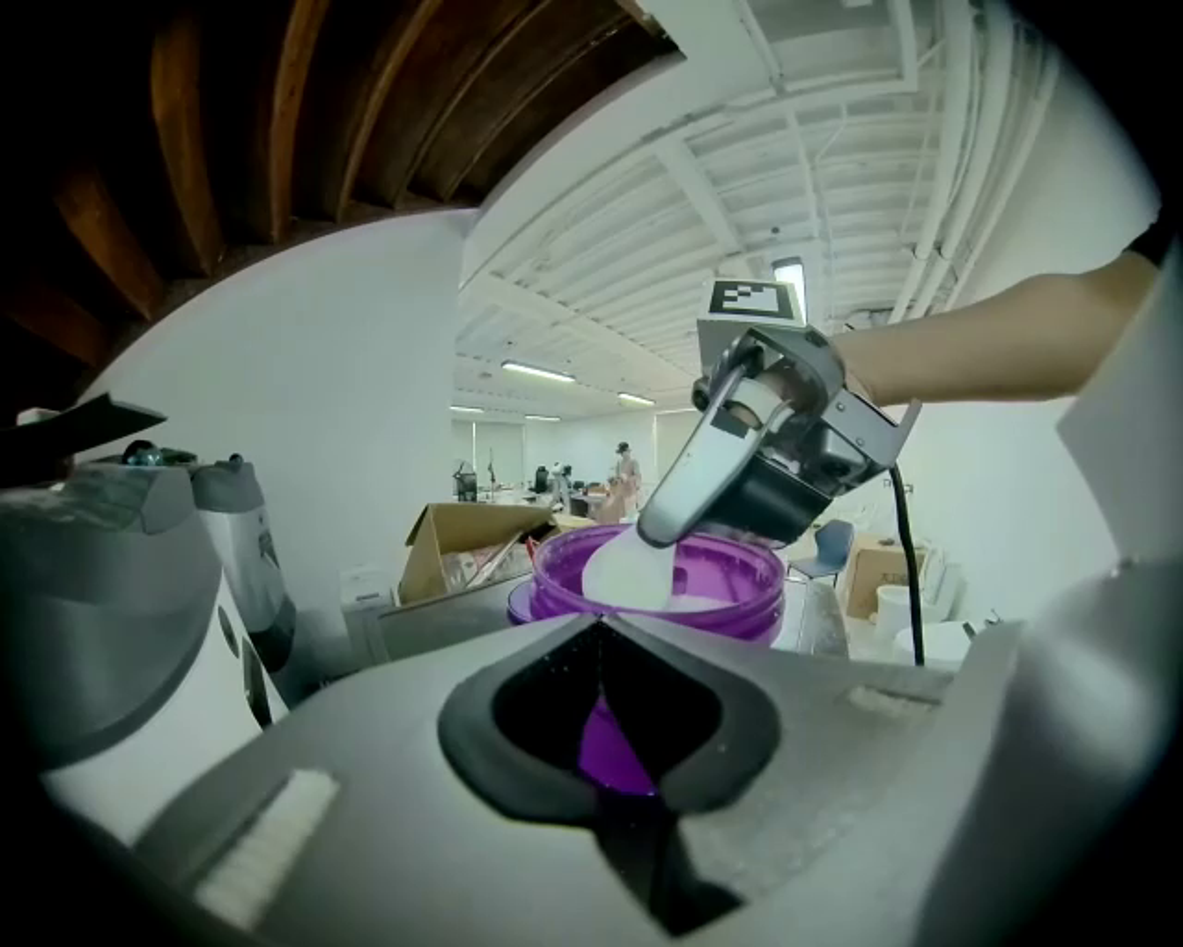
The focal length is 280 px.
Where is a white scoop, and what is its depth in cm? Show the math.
Position in the image: (629, 565)
Endpoints: (587, 564), (672, 571)
Size in pixels = √((672 - 587)² + (571 - 564)²) = 85 px
Physical size ≈ 4.4 cm
Distance from the camera = focal length · physical size / size in pixels = 280 · 4.4 / 85 = 14.5 cm
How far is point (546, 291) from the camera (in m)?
2.18
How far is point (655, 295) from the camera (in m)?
2.23
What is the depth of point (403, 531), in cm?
112.7
